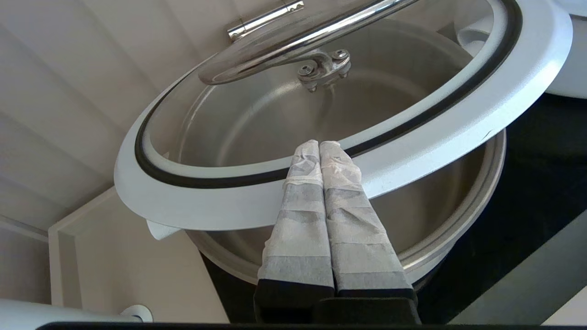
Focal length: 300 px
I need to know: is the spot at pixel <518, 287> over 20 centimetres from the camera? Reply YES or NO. YES.
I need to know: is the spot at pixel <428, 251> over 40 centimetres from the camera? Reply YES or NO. NO.
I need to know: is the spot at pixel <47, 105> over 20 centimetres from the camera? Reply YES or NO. YES.
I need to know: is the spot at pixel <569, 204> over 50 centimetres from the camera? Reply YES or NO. NO.
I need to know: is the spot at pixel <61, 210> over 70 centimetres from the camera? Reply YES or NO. NO.
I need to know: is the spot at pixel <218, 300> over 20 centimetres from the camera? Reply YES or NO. YES.
